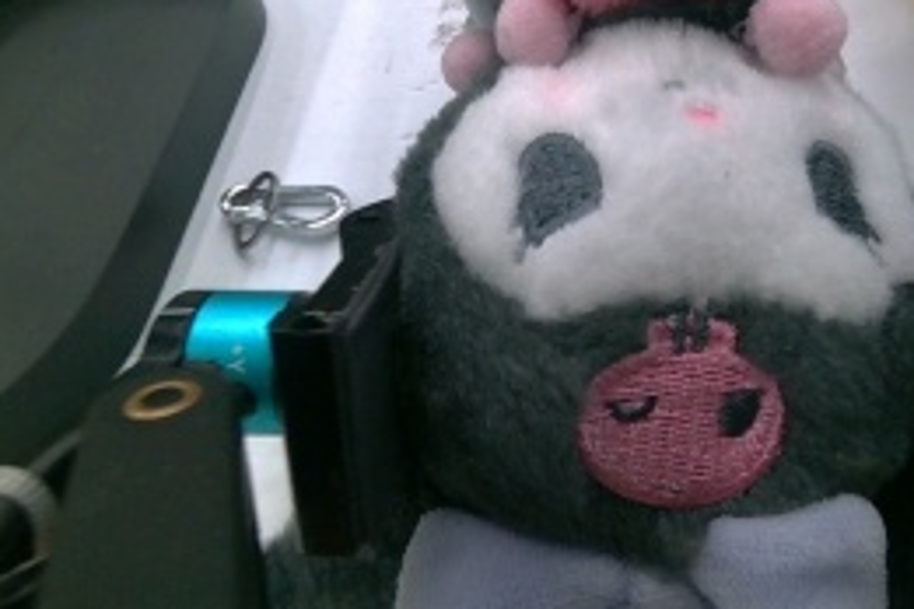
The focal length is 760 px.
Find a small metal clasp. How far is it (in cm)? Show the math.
Location: (278, 208)
Edge pixels: (226, 218), (343, 195)
Size in the image = sqrt((343 - 226)^2 + (218 - 195)^2) = 119 px
Real size ≈ 4.3 cm
Distance from the camera = focal length * real size / size in the image = 760 * 4.3 / 119 = 27.5 cm
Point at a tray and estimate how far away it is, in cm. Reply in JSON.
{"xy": [5, 197], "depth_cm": 29.7}
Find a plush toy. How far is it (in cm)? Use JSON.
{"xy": [670, 229], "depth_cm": 6.3}
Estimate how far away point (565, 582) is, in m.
0.063
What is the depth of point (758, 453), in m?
0.061
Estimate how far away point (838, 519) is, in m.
0.062
